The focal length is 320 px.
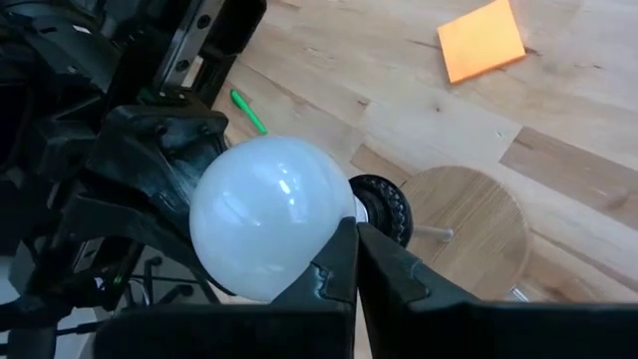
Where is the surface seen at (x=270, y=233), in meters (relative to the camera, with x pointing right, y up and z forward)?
(-0.019, -0.018, 0.111)

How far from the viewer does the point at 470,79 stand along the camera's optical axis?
1.187 feet

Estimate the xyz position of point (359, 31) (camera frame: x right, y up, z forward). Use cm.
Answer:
(4.9, 21.8, 46.8)

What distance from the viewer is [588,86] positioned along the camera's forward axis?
296 millimetres

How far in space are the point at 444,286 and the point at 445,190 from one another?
289 mm

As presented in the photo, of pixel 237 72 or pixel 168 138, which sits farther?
pixel 237 72

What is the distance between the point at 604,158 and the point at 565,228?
0.070m

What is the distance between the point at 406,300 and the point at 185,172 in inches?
4.79

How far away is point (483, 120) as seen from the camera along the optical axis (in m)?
0.346

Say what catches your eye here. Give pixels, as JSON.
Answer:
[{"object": "black socket", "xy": [384, 207]}]

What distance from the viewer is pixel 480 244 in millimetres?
324

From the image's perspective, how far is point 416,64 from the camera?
1.328 feet

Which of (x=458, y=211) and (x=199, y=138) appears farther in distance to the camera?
(x=458, y=211)

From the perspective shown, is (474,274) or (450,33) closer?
(474,274)

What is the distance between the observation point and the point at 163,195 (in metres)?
0.140

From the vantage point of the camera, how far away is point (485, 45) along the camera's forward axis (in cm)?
35.1

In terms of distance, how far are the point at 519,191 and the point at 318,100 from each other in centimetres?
30.2

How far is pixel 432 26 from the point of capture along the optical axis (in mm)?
400
